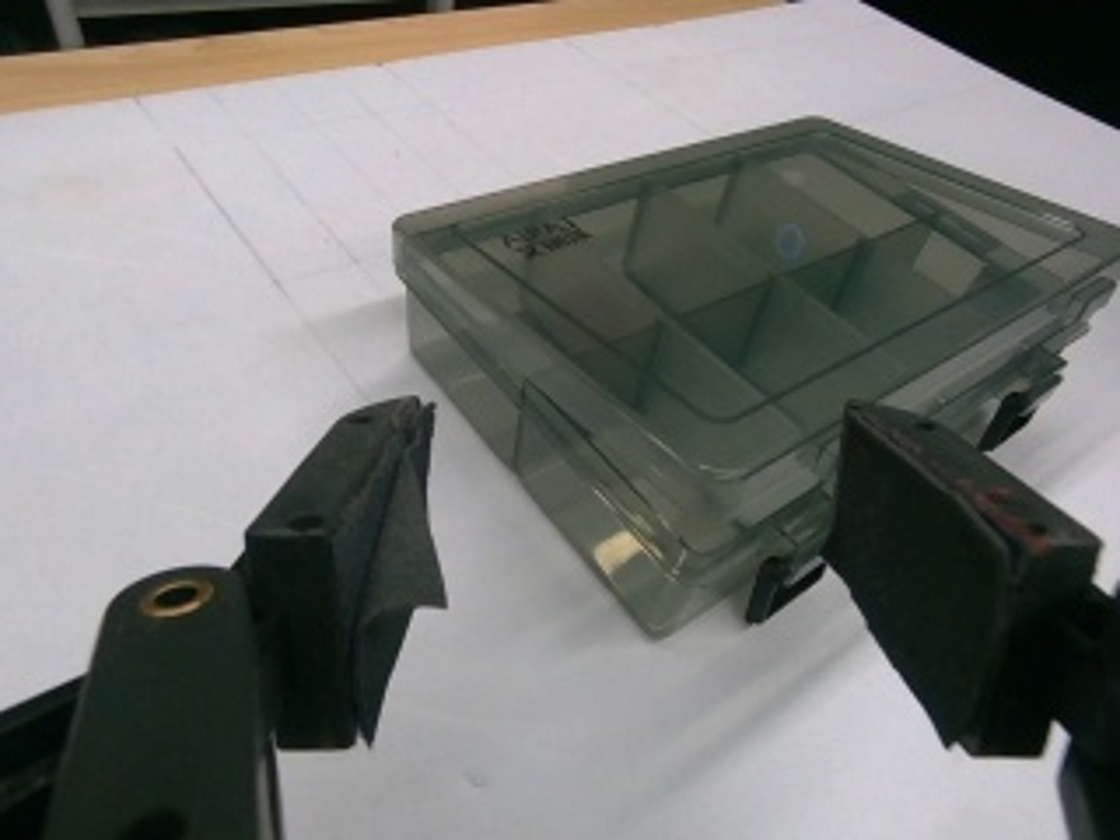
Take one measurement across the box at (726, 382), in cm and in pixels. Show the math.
Physical span ≈ 19.9 cm
Endpoints: (485, 440), (1115, 290)
Span in pixels = √((1115 - 485)² + (440 - 290)²) = 648 px
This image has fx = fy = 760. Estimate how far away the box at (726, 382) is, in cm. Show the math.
Distance from the camera = focal length · physical span / span in pixels = 760 · 19.9 / 648 = 23.3 cm
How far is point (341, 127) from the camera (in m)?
0.346
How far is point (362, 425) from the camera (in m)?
0.094
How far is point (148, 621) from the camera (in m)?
0.064
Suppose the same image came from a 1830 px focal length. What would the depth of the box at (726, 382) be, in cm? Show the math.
Distance from the camera = focal length · physical span / span in pixels = 1830 · 19.9 / 648 = 56.2 cm
